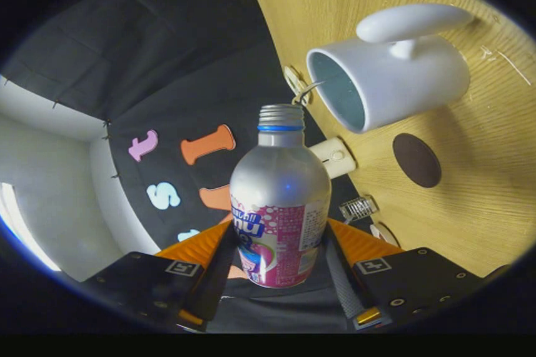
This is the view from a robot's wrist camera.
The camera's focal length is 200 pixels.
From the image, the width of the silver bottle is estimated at 54 mm.
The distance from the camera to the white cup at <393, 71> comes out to 82 mm.
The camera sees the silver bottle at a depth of 99 mm.
